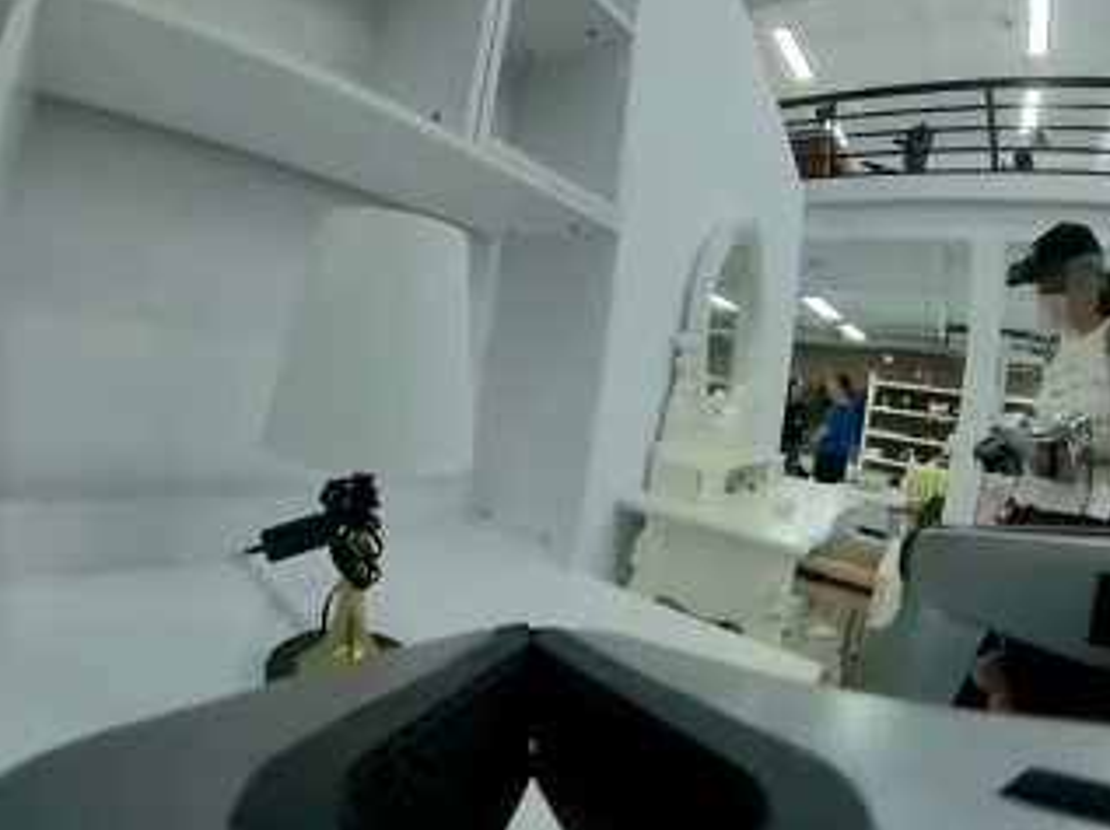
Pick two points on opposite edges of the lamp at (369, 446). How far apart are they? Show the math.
Real size ≈ 14.3 cm
Opposite edges: (263, 440), (470, 453)
Size in the image = √((470 − 263)² + (453 − 440)²) = 207 px
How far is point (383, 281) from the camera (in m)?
0.333
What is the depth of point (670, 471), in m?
1.381
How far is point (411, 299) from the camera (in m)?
0.340
